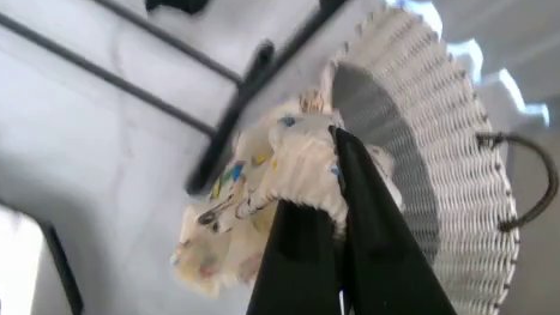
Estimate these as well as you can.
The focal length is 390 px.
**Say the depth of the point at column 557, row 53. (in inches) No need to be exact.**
42 in.

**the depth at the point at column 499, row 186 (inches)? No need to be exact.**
22 in.

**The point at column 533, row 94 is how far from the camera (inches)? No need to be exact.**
49 in.

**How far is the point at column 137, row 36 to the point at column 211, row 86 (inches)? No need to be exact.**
7 in.

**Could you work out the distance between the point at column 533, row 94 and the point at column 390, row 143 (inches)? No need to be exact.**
33 in.

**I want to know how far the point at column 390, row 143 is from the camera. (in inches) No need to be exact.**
29 in.

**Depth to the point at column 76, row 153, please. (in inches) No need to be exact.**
29 in.

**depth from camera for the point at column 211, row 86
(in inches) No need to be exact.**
34 in.

